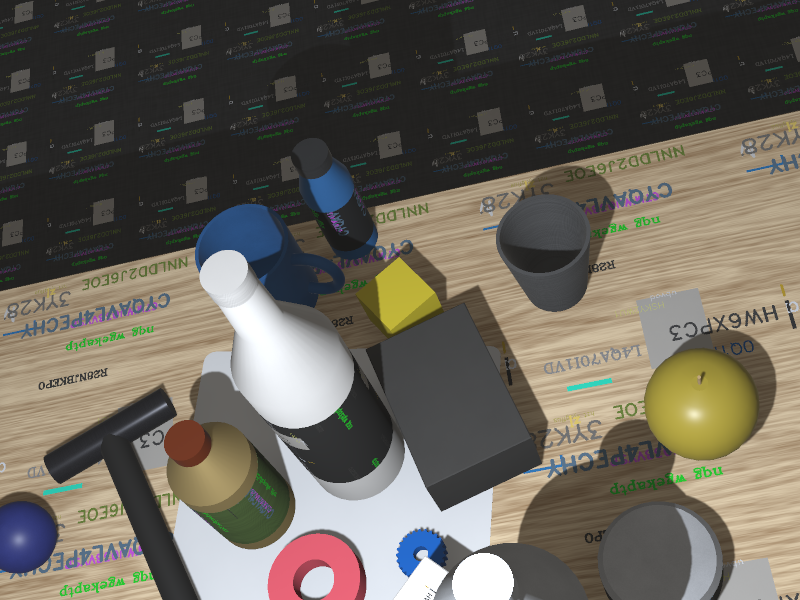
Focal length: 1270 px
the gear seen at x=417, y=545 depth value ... 94.8 cm
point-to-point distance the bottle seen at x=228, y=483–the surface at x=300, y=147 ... 27.0 cm
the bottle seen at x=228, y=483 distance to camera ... 89.3 cm
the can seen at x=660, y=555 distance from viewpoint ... 87.6 cm
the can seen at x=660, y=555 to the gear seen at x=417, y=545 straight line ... 18.1 cm
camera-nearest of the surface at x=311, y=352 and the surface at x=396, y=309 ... the surface at x=311, y=352
